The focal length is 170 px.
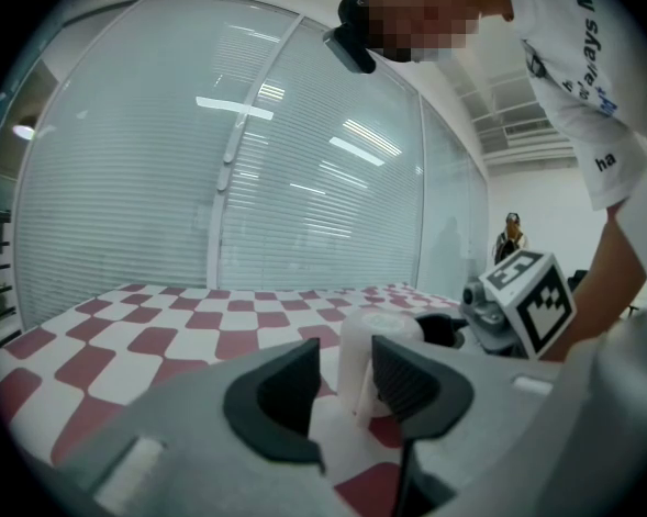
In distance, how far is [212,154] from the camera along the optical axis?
0.45 metres

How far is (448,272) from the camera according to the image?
122.0 centimetres

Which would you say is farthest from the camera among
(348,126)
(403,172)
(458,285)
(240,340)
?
(458,285)

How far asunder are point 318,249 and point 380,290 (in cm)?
33.0

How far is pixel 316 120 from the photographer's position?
0.61 metres

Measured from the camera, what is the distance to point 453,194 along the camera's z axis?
1.20 meters

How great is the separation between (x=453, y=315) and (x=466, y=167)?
225.1cm

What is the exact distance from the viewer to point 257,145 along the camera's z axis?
522mm

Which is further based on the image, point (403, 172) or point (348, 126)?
point (403, 172)

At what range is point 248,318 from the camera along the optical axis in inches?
12.62

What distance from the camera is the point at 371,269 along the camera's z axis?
79.4 cm

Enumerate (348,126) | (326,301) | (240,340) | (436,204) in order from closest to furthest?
(240,340)
(326,301)
(348,126)
(436,204)

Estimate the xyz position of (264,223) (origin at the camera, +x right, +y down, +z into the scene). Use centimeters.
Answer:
(-21.0, -12.3, 56.6)

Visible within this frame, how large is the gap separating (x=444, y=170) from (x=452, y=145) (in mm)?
491

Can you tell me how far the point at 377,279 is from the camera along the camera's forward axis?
81.3 centimetres

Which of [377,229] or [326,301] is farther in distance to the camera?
[377,229]

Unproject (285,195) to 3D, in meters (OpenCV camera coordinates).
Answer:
(-0.145, -0.233, 0.592)

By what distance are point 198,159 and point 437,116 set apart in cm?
192.0

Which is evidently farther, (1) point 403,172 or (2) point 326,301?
(1) point 403,172

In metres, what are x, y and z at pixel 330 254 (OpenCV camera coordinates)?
(0.027, -0.019, 0.690)

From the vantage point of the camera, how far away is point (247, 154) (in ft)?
1.68

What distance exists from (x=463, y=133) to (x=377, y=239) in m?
2.10

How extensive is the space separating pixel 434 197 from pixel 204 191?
4.461 feet
